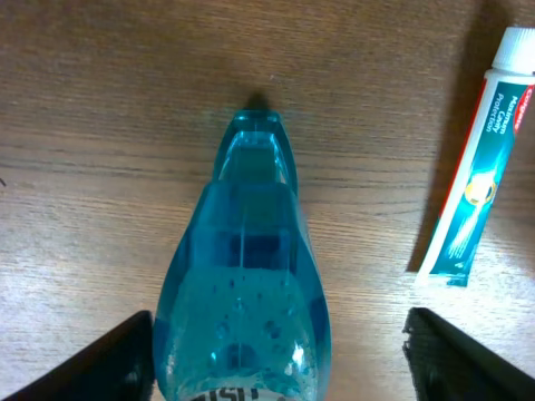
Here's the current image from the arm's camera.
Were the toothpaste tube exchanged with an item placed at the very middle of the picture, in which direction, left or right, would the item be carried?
Right
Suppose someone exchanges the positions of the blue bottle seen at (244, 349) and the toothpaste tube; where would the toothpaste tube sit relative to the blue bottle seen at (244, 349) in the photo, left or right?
Left
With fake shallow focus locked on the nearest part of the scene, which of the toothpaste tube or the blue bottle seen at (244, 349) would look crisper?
The blue bottle
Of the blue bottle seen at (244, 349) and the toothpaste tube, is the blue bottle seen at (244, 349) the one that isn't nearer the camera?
No
